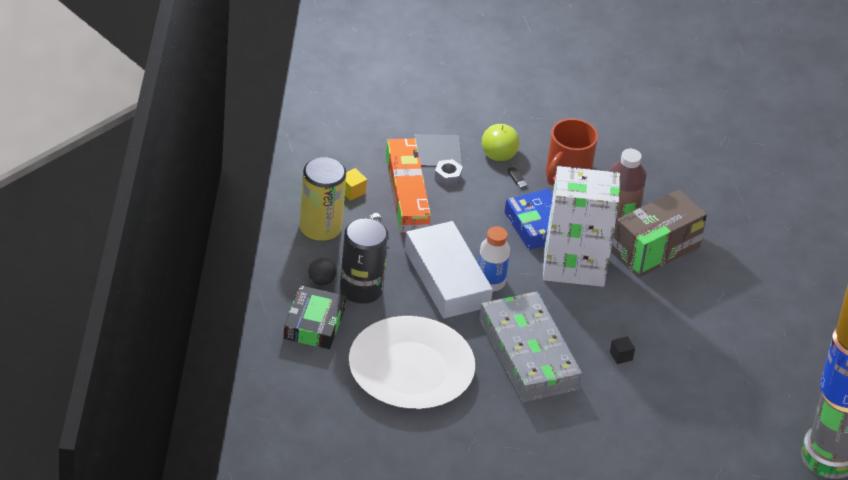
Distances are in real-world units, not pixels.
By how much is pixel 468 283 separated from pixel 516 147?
327 millimetres

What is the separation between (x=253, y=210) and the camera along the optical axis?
5901mm

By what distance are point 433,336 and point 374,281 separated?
0.400ft

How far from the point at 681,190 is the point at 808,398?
1.528 feet

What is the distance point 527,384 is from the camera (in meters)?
4.333

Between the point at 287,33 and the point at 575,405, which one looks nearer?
the point at 575,405

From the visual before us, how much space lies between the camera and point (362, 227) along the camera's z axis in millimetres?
4418

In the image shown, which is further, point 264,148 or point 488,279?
point 264,148

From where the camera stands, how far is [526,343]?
14.412ft

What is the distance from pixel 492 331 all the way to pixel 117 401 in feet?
1.857

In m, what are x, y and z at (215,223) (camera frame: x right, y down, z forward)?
(-0.412, -0.033, 5.865)

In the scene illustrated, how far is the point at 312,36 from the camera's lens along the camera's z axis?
4.909 meters

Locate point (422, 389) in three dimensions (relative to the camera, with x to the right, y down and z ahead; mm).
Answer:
(-2, 219, 4354)

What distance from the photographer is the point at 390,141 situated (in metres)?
4.686

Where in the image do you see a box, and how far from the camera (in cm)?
(407, 184), 461.8 cm

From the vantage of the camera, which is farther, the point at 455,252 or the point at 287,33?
the point at 287,33

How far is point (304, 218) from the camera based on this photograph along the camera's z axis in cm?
454.3

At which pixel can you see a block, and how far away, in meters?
(622,350), 4.413 meters

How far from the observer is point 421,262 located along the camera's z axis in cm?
450.4
